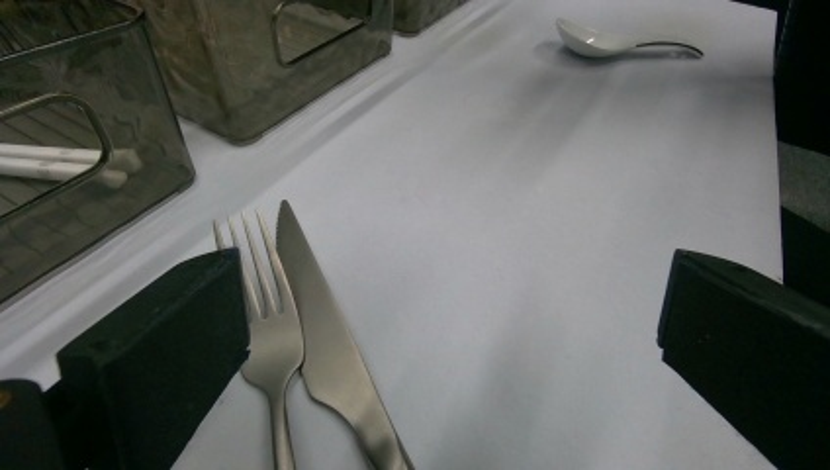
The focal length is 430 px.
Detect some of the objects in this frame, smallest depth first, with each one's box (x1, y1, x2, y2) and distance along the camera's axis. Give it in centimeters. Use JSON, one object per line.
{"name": "transparent gray plastic bin", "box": [0, 0, 194, 302], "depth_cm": 14.3}
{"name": "silver knife", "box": [276, 202, 415, 470], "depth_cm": 14.7}
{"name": "silver fork", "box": [241, 212, 303, 470], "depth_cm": 15.2}
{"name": "white chopstick", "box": [0, 143, 143, 174], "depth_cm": 17.1}
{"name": "white chopstick", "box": [0, 157, 127, 188], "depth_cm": 19.0}
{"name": "transparent gray plastic bin", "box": [131, 0, 392, 145], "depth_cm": 19.9}
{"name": "white spoon", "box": [556, 18, 703, 59], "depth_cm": 32.1}

